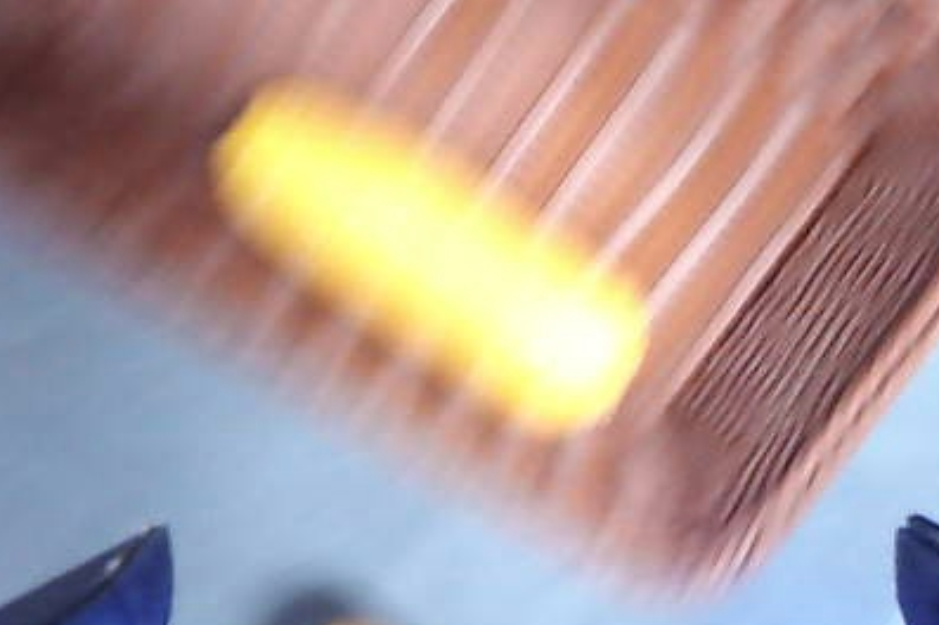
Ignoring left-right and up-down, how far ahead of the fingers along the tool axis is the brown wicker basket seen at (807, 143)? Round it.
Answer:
~32 centimeters
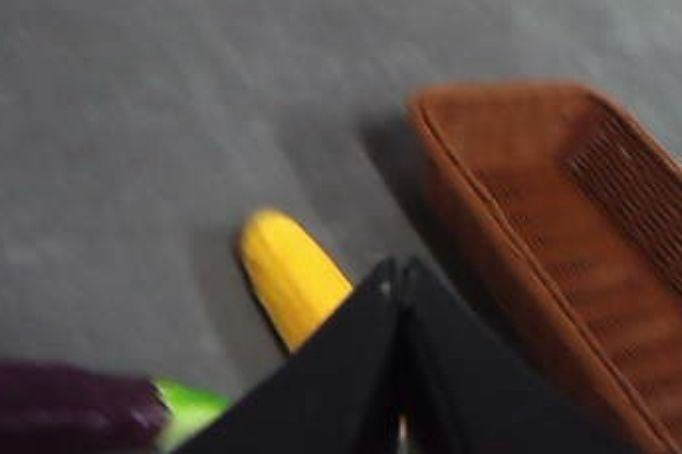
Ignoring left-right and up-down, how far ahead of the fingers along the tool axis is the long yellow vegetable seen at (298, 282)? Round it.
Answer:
~27 centimeters
